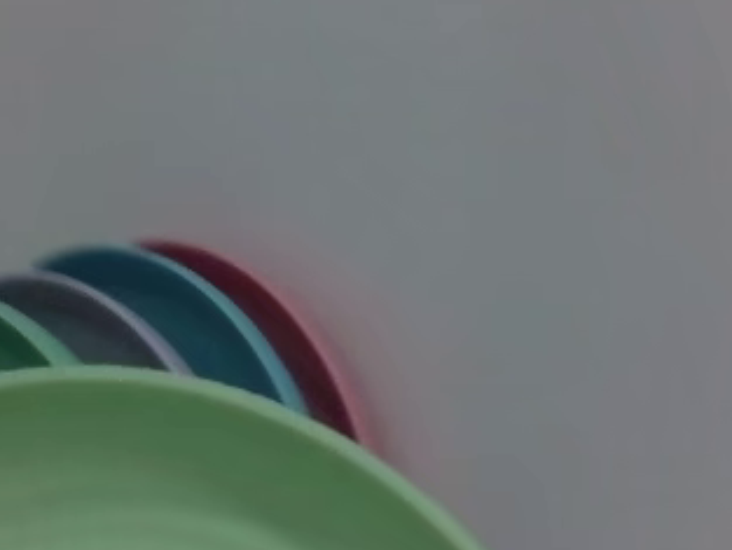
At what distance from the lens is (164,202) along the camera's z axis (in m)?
0.531

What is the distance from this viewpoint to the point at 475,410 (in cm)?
46.9

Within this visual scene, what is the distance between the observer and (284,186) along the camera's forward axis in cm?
49.9

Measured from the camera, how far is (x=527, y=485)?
1.516 feet

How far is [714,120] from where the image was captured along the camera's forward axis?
0.411 meters

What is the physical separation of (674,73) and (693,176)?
30 millimetres

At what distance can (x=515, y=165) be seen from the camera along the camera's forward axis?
17.58 inches

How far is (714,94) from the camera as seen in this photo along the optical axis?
1.344 feet

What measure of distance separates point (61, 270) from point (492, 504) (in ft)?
0.637

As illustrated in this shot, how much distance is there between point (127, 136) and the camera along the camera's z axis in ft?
1.757

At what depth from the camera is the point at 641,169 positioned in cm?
42.5

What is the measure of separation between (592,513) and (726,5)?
0.161 m

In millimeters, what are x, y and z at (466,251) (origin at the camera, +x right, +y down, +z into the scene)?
(33, -8, 462)

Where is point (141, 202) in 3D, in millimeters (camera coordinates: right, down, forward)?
(-86, -28, 538)

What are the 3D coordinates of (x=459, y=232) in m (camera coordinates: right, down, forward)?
(0.030, -0.014, 0.462)

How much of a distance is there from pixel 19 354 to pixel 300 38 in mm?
142

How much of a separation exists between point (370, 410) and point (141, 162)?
13.2 centimetres

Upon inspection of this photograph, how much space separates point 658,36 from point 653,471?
0.431 feet
